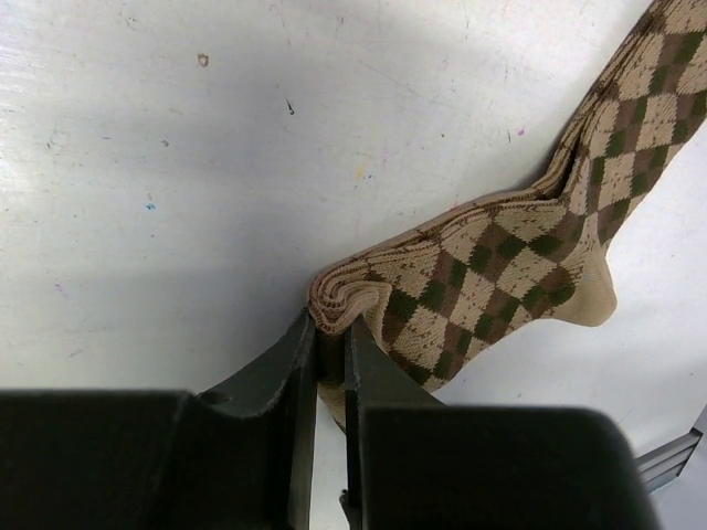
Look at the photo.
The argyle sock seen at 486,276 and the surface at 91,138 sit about fifteen centimetres from each other.
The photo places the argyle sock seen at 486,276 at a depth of eighteen centimetres.
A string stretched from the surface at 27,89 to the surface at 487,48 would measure fourteen centimetres.
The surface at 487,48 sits fifteen centimetres from the camera.
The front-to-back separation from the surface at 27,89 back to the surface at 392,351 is eight centimetres.
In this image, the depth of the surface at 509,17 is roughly fifteen centimetres.
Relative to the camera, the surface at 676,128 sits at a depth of twenty-one centimetres.
